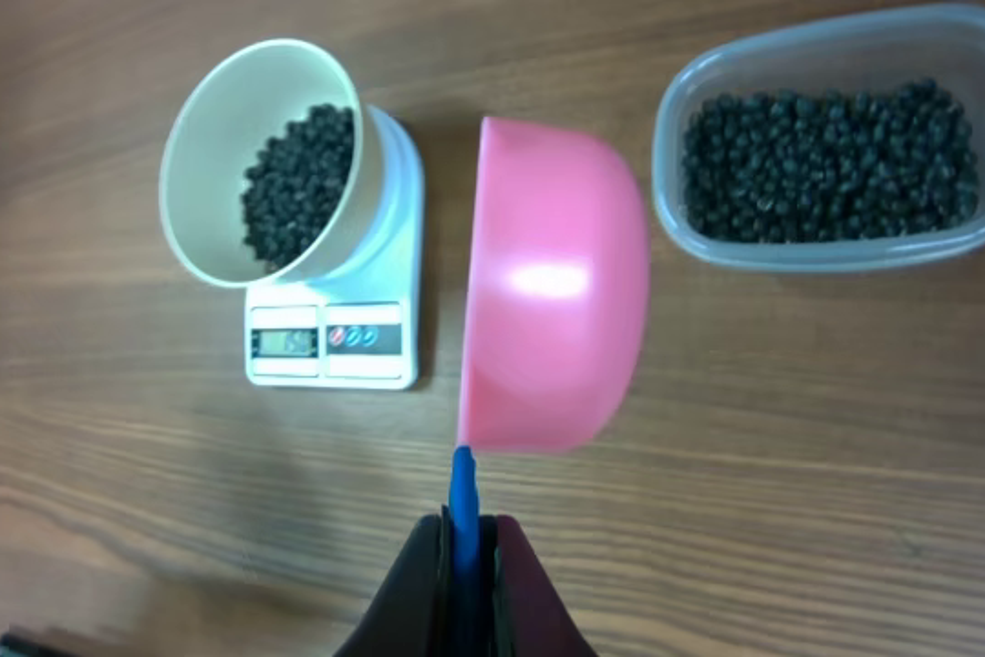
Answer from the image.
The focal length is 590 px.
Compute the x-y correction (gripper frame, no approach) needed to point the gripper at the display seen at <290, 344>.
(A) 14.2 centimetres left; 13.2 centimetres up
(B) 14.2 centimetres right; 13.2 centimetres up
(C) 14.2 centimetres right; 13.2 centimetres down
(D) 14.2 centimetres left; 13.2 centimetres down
D
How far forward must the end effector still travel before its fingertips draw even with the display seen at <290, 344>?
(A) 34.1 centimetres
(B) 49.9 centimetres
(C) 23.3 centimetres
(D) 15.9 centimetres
A
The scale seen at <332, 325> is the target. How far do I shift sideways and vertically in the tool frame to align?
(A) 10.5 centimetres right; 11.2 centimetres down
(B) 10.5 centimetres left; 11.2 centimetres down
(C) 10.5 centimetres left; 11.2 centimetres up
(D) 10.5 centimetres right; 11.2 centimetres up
B
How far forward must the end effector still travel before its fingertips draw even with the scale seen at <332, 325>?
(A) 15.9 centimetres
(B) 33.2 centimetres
B
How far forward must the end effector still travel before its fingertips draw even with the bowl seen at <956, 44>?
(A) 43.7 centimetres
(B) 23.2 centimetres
B
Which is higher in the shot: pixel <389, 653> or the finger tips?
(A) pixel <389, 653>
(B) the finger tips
B
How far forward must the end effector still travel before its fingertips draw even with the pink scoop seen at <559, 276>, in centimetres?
1.6 centimetres
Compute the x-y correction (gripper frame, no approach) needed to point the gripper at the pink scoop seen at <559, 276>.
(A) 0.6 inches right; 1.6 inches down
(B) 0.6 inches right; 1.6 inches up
B
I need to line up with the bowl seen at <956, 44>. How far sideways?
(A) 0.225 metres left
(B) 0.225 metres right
B
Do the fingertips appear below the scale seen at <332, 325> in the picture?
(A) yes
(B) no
A
